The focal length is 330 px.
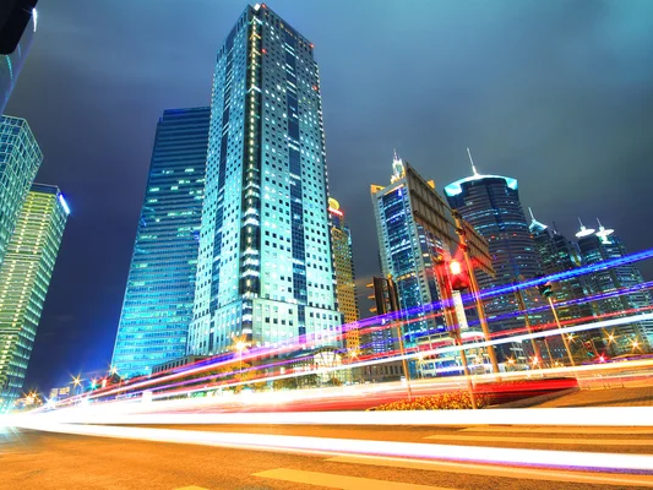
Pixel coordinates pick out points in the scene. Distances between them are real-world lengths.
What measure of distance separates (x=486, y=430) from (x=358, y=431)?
12.4 ft

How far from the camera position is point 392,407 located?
46.5ft

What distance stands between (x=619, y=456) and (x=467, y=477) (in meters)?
2.47

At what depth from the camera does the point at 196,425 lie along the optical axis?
640 inches

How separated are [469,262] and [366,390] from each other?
3014 cm

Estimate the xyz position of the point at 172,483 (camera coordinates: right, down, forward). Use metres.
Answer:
(-2.66, 4.08, 5.51)

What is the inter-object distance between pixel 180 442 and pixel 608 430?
11815 mm

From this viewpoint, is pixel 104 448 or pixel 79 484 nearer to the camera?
pixel 79 484

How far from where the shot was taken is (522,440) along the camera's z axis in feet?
24.3

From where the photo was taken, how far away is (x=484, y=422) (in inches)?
410

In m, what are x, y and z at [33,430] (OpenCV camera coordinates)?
(-18.57, 11.74, 20.08)

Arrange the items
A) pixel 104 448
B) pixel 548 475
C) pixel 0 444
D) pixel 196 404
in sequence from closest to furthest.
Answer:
1. pixel 548 475
2. pixel 104 448
3. pixel 0 444
4. pixel 196 404

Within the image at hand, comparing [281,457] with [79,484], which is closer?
[79,484]

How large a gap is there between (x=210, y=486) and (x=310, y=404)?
23913 mm

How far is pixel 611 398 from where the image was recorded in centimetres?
1393

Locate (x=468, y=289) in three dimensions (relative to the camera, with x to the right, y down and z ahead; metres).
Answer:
(5.76, 1.81, 13.45)

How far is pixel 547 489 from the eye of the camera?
414 centimetres

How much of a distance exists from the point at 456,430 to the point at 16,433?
2428 cm

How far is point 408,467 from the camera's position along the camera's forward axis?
5.69 m

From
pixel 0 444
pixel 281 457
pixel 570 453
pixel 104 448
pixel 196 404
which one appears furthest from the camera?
pixel 196 404

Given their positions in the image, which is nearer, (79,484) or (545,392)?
(79,484)

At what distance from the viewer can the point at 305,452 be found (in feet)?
25.2

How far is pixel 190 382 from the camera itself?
7658 centimetres
